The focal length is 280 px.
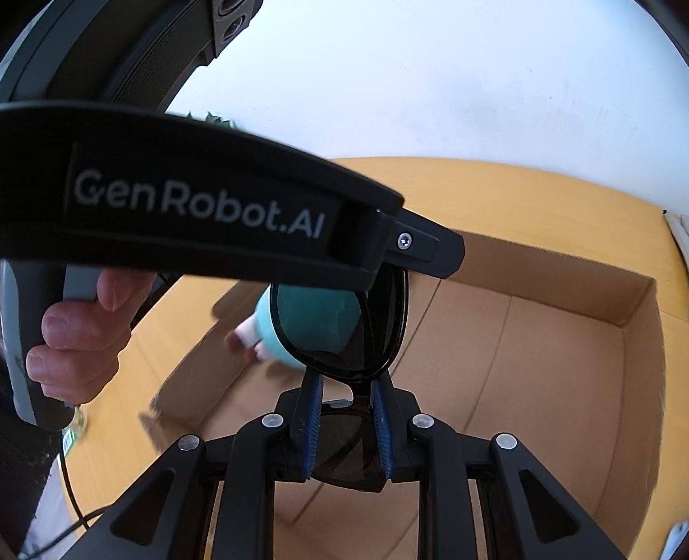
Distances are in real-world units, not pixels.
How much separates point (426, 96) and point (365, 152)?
0.292m

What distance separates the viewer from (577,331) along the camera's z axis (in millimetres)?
228

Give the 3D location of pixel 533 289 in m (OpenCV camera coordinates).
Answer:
(0.230, 0.009, 0.281)

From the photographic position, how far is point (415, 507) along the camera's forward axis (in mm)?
167

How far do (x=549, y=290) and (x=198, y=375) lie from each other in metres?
0.429

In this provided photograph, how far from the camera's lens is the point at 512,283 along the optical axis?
298mm

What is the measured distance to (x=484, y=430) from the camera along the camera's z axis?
0.653ft

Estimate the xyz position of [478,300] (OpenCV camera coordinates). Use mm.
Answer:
(161, 23, 305)

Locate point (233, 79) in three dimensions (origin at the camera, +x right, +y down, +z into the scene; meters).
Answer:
(-0.444, -0.819, 0.841)

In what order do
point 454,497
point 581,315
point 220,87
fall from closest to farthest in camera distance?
point 454,497 → point 581,315 → point 220,87

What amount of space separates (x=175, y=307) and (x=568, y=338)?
655mm

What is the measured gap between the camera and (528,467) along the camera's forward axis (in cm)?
5.0

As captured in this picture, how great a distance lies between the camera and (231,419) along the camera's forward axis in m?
0.274

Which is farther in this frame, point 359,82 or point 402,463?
point 359,82

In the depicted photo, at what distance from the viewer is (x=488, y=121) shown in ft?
1.763

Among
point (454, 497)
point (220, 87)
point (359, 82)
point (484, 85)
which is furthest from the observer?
point (220, 87)

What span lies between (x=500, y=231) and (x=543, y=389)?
0.275 m

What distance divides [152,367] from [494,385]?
51.3 centimetres

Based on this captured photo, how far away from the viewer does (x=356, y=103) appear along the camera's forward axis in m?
0.708

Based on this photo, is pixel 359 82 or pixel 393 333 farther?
pixel 359 82

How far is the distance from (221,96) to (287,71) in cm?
42.6

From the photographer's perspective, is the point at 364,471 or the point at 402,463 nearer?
the point at 402,463

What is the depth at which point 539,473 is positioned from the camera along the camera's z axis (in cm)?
4.7
